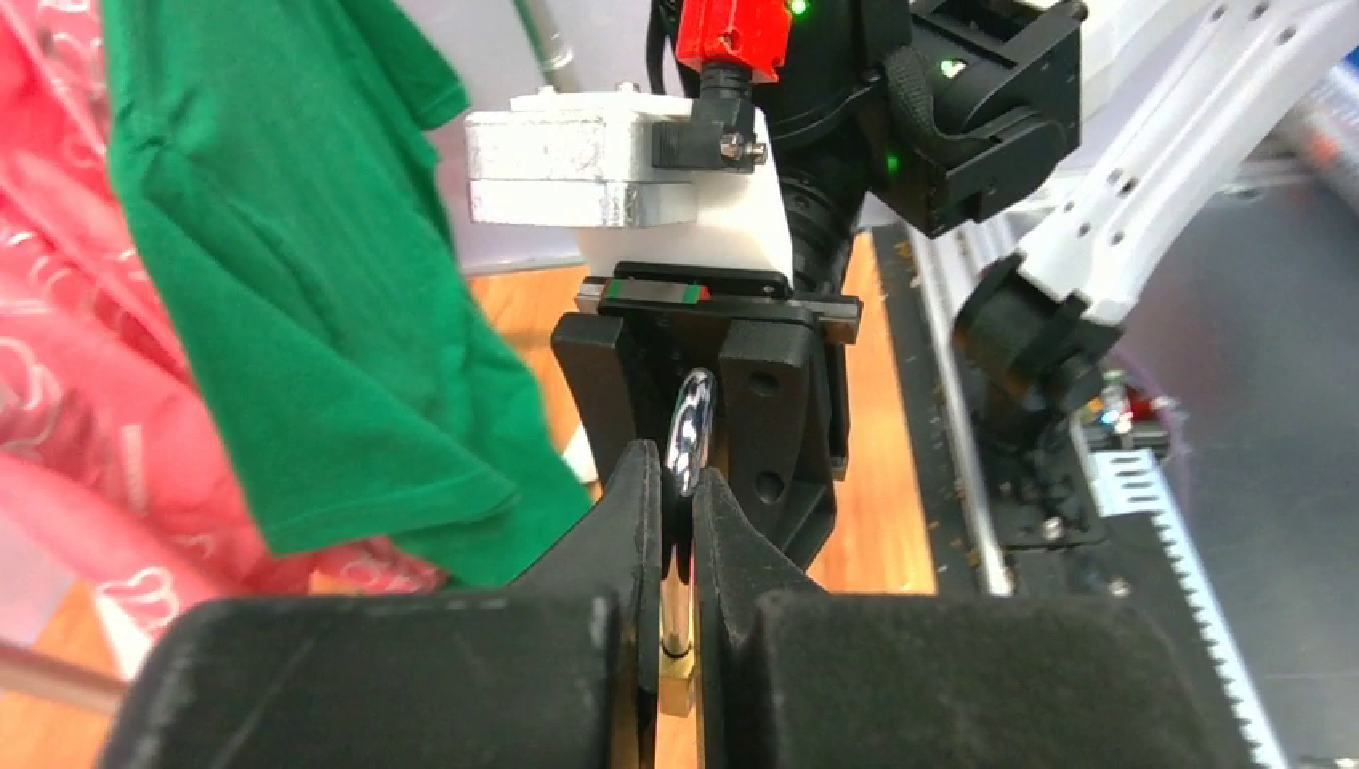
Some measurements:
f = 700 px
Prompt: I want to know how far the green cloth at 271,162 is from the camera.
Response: I'd say 30.2 centimetres.

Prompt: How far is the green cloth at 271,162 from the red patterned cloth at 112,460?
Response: That's roughly 13.9 centimetres.

